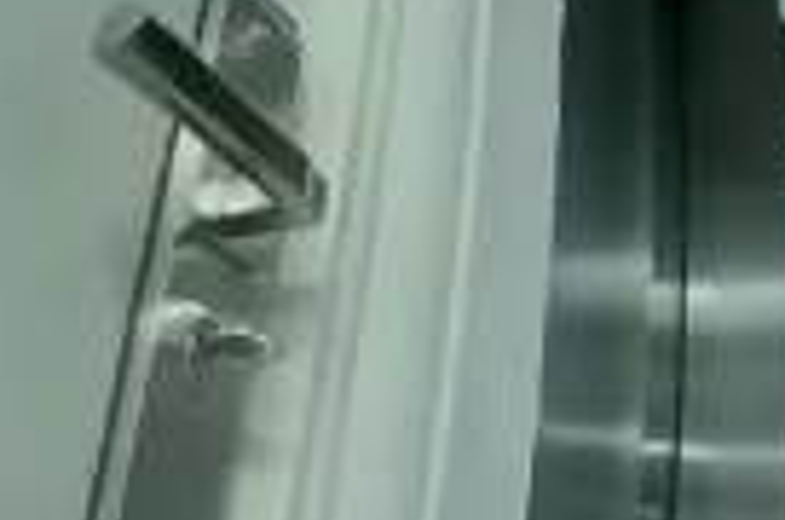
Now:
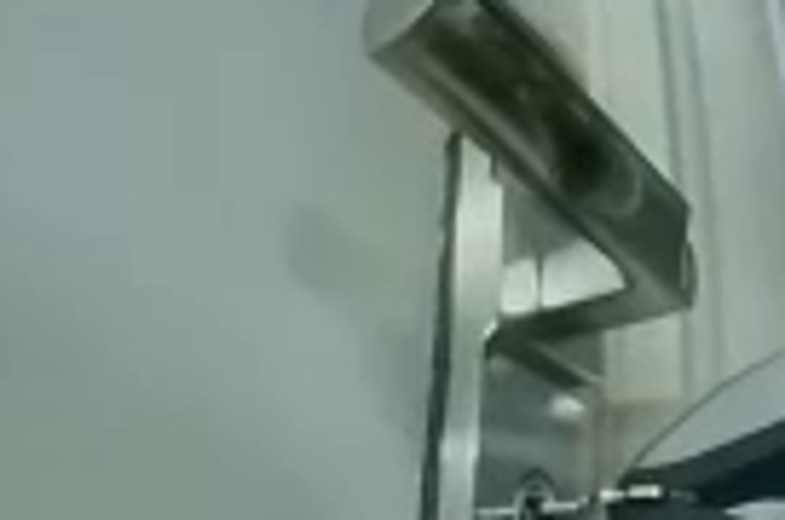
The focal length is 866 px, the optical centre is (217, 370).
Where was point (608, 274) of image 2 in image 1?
[260, 195]
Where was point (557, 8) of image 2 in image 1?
out of view
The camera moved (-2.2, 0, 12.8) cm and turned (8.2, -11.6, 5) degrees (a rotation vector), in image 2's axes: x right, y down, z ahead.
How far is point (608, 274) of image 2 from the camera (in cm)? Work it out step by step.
Same point in image 1: (260, 195)
Lens distortion: too large to triangulate
Depth ~ 22.8 cm
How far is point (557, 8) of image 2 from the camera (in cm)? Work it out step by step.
Same point in image 1: out of view, so can't triangulate
Depth ~ 33.6 cm
